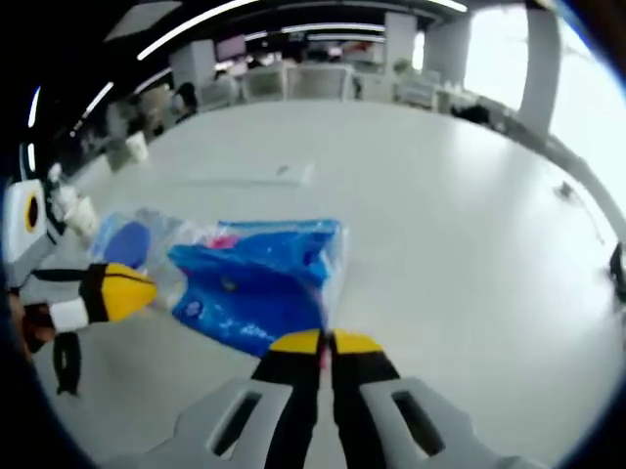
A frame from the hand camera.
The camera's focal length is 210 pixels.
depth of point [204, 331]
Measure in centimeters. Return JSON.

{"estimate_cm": 13.0}

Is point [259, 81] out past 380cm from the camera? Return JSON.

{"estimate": false}

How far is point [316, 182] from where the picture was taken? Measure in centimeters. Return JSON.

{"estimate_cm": 25.6}

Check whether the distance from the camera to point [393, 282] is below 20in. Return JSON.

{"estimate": true}

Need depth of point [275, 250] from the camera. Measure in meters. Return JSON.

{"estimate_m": 0.143}

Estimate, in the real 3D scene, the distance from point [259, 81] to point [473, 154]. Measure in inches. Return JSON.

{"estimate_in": 85.1}

